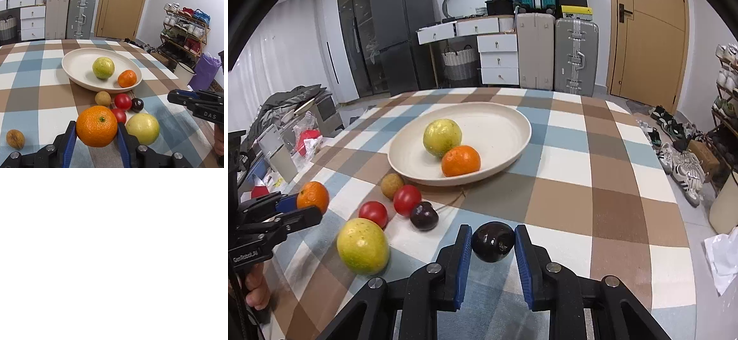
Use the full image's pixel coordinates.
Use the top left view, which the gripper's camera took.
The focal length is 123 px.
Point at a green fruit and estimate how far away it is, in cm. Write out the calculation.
Pixel: (103, 67)
Opposite edges: (97, 58), (110, 77)
Apparent size = sqrt((110 - 97)^2 + (77 - 58)^2) = 23 px
True size: about 5.7 cm
Depth = focal length * true size / apparent size = 123 * 5.7 / 23 = 30.5 cm
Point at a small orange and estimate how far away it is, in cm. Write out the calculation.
Pixel: (127, 78)
Opposite edges: (117, 83), (136, 74)
Apparent size = sqrt((136 - 117)^2 + (83 - 74)^2) = 21 px
True size: about 5.2 cm
Depth = focal length * true size / apparent size = 123 * 5.2 / 21 = 30.5 cm
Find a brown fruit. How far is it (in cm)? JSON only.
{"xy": [103, 98], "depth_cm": 23.8}
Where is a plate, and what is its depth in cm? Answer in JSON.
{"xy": [79, 57], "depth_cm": 38.5}
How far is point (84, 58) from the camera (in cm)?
39.1
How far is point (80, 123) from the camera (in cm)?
11.0
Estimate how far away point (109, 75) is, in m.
0.30
